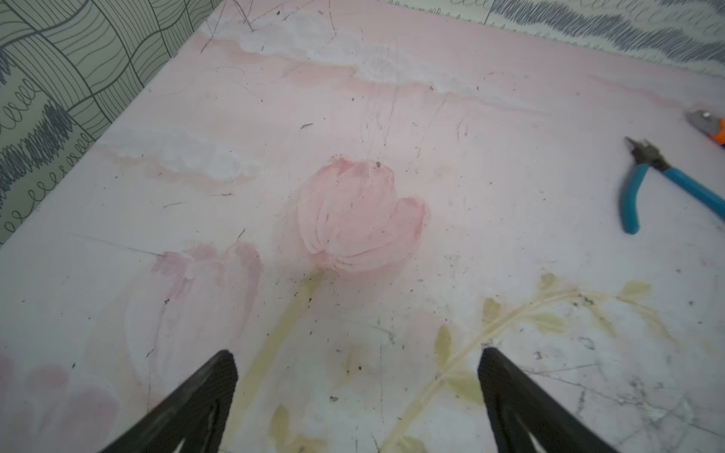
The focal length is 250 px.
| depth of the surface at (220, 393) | 8.6 cm |
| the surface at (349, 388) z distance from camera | 16.1 cm |
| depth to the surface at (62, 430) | 14.2 cm |
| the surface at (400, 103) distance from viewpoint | 28.0 cm |
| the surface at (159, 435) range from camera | 6.1 cm |
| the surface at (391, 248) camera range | 20.5 cm |
